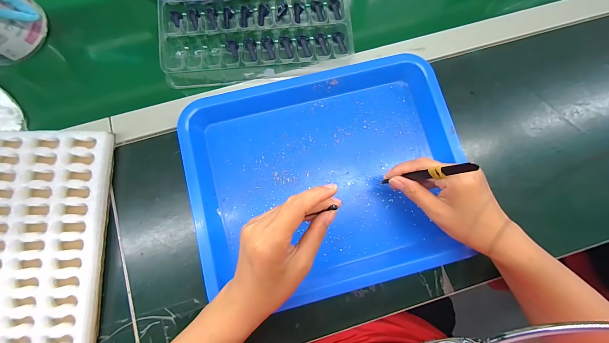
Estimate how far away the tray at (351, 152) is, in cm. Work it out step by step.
Endpoints: (192, 218), (466, 155)
Actual span: about 35.1 cm
Span in pixels = sqrt((466 - 192)^2 + (218 - 155)^2) = 281 px
Focal length: about 260 px
Depth = focal length * actual span / span in pixels = 260 * 35.1 / 281 = 32.5 cm
